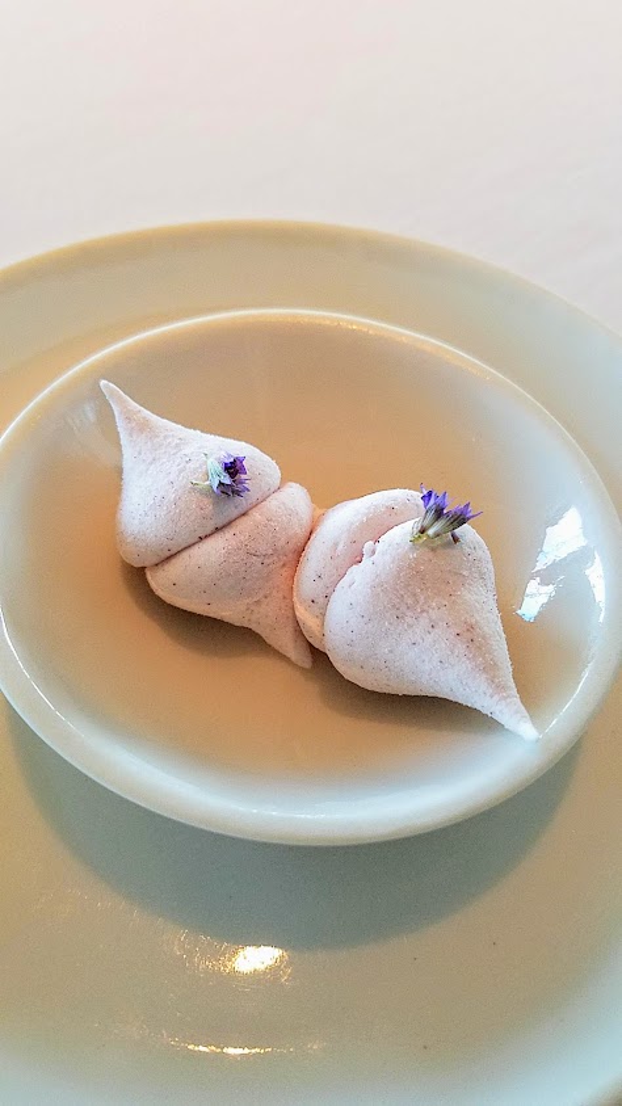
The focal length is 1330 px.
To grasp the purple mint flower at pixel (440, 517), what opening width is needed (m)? 0.010
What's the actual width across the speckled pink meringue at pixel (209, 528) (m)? 0.028
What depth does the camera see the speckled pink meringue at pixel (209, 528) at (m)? 0.218
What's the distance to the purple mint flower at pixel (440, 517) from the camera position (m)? 0.203
